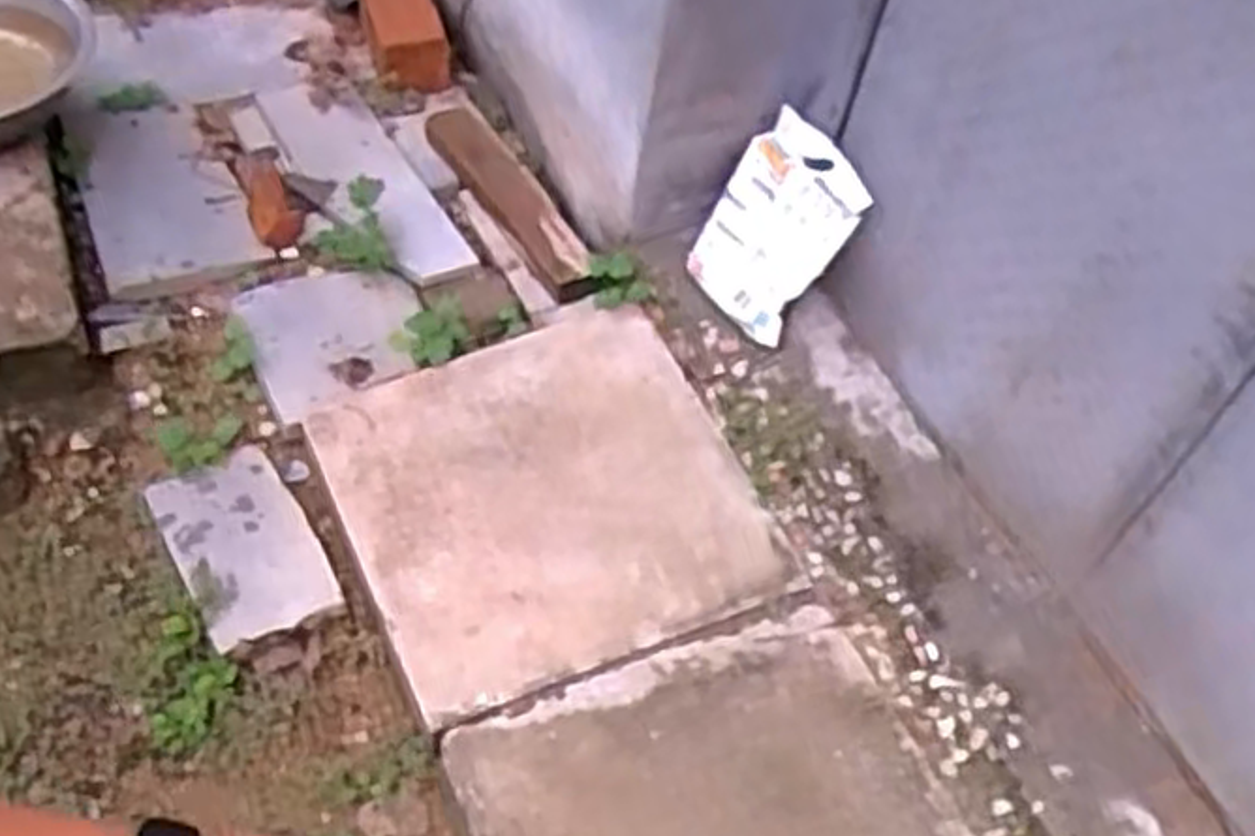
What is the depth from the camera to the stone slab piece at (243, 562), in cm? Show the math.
Opposite edges: (209, 467), (284, 632)
True span across the line of sight ≈ 23.8 cm
Apparent span = √((284 - 209)² + (632 - 467)²) = 181 px
Focal length ≈ 1300 px
Distance from the camera = focal length × true span / apparent span = 1300 × 23.8 / 181 = 170.9 cm
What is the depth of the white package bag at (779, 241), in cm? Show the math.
Opposite edges: (832, 139), (718, 310)
True span across the line of sight ≈ 26.9 cm
Apparent span = √((832 - 718)² + (310 - 139)²) = 206 px
Distance from the camera = focal length × true span / apparent span = 1300 × 26.9 / 206 = 169.8 cm
